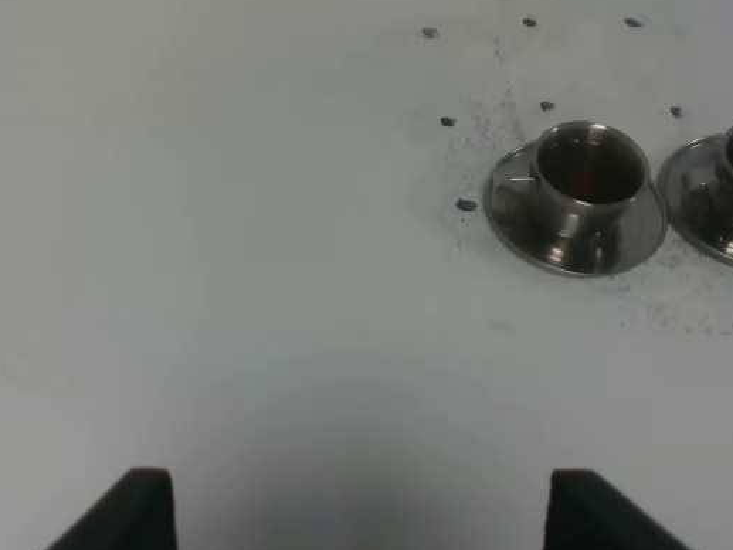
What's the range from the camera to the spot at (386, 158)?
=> 48.2 cm
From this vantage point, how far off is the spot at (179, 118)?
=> 48.9 cm
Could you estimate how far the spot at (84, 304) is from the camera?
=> 40.5 cm
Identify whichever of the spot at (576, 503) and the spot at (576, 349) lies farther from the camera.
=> The spot at (576, 349)
